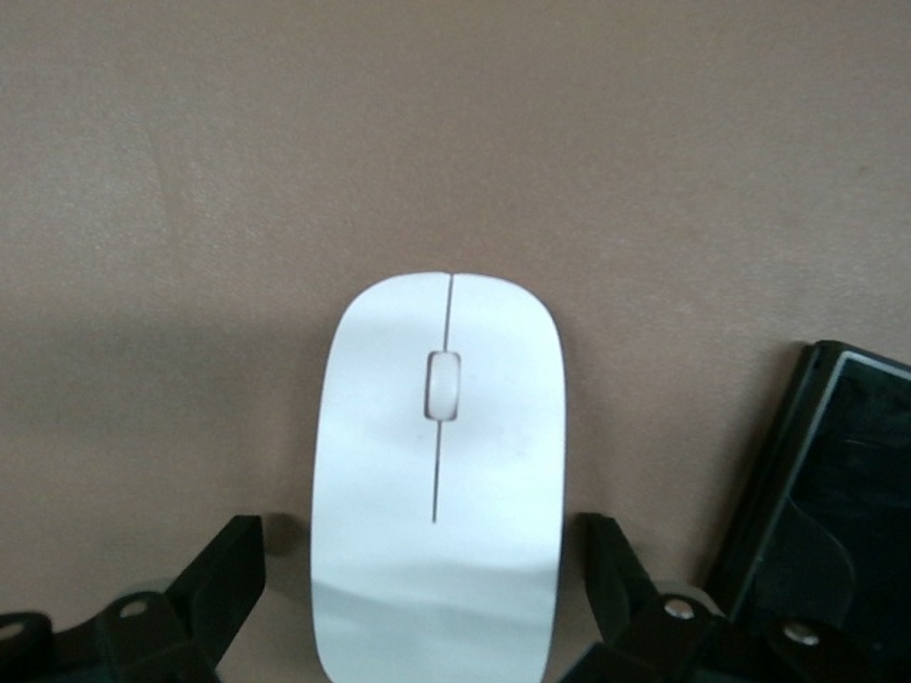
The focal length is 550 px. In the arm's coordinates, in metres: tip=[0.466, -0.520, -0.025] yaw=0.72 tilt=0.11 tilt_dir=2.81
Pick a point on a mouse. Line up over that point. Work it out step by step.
Mouse: pixel (441, 461)
Going straight down, the gripper lands at: (425, 556)
Error right in the image ≈ 0.010 m
Error up in the image ≈ 0.038 m
Image right, in the arm's axes = (cos(yaw), sin(yaw)) = (cos(0.72), sin(0.72)) = (0.752, 0.659)
Image up, in the arm's axes = (-sin(yaw), cos(yaw)) = (-0.659, 0.752)
Move = error right · image right + error up · image up = 0.010 · (0.752, 0.659) + 0.038 · (-0.659, 0.752) = (-0.018, 0.035) m
Goal = tip + move = (0.466, -0.520) + (-0.018, 0.035) = (0.448, -0.485) m
Length of the move = √((-0.018)² + 0.035²) = 0.039 m
Lined up before moving (within 0.02 m)? 0.039 ≥ 0.02, so no
